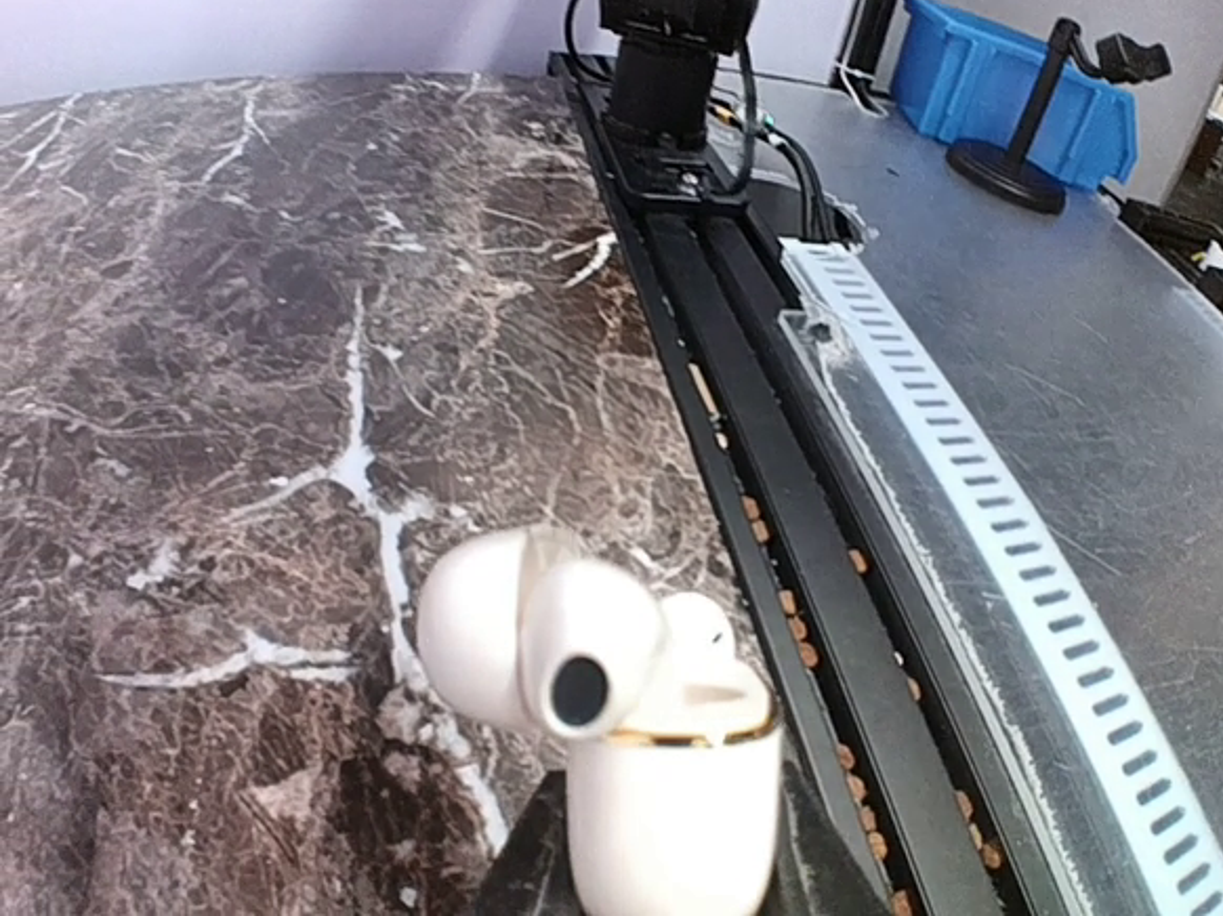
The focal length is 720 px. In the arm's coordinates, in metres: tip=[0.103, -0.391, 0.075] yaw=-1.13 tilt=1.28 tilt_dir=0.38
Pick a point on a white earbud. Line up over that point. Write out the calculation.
White earbud: at (526, 633)
Going straight down, the gripper lands at: (672, 797)
Gap right in the image ≈ -0.022 m
Gap up in the image ≈ -0.001 m
Image right, in the arm's axes = (cos(yaw), sin(yaw)) = (cos(-1.13), sin(-1.13)) = (0.427, -0.904)
Image up, in the arm's axes = (-sin(yaw), cos(yaw)) = (0.904, 0.427)
Move = gap right · image right + gap up · image up = -0.022 · (0.427, -0.904) + (-0.001) · (0.904, 0.427) = (-0.010, 0.019) m
Goal = tip + move = (0.103, -0.391) + (-0.010, 0.019) = (0.093, -0.372) m
Distance to move = √((-0.010)² + 0.019²) = 0.021 m
Lined up to begin with (within 0.02 m)? 0.021 ≥ 0.02, so no
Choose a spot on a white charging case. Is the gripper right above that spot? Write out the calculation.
White charging case: at (671, 801)
Going straight down, the gripper lands at: (672, 797)
Gap right in the image ≈ -0.008 m
Gap up in the image ≈ -0.013 m
Image right, in the arm's axes = (cos(yaw), sin(yaw)) = (cos(-1.13), sin(-1.13)) = (0.427, -0.904)
Image up, in the arm's axes = (-sin(yaw), cos(yaw)) = (0.904, 0.427)
Move = gap right · image right + gap up · image up = -0.008 · (0.427, -0.904) + (-0.013) · (0.904, 0.427) = (-0.015, 0.002) m
Goal = tip + move = (0.103, -0.391) + (-0.015, 0.002) = (0.088, -0.389) m
Distance to move = √((-0.015)² + 0.002²) = 0.015 m
Lined up (within 0.02 m)? 0.015 < 0.02, so yes
